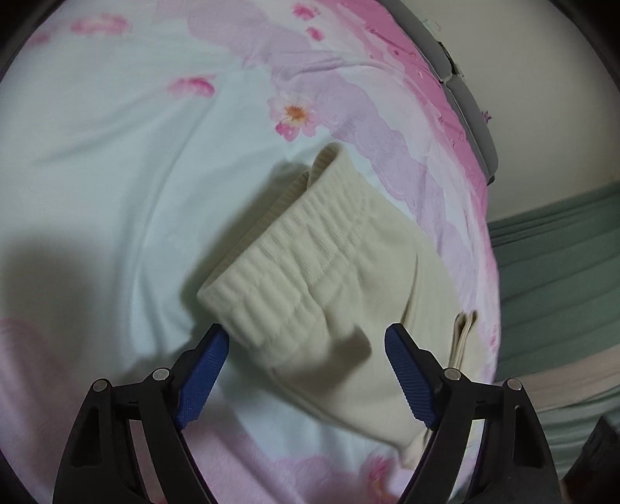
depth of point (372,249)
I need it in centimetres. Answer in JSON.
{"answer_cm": 14.0}
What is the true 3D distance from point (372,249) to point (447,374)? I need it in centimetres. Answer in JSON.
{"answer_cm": 8.8}
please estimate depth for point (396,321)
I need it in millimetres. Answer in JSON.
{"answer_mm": 148}
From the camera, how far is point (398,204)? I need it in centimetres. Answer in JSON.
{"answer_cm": 24.4}
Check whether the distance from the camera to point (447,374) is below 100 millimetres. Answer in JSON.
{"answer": true}
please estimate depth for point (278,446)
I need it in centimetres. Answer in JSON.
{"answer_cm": 11.7}
